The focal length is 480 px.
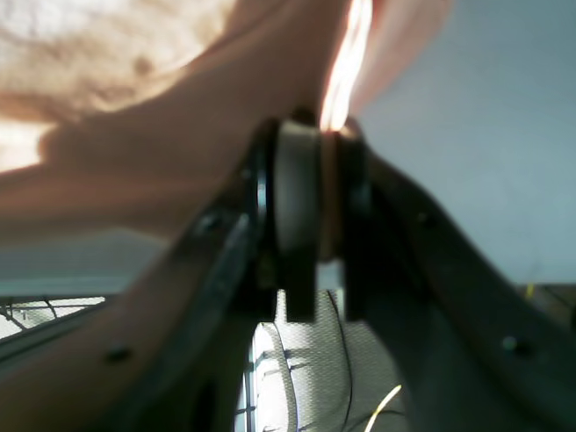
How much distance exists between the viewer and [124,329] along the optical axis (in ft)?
0.212

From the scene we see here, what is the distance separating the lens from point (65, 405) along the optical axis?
53 mm

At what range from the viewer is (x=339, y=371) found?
86.2 cm

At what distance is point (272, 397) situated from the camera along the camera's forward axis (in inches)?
34.74

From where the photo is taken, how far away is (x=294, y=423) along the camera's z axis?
87.7 centimetres

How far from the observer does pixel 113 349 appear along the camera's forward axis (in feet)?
0.201

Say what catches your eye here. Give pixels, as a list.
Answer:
- cloth (66, 63)

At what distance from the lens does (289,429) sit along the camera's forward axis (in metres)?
0.879
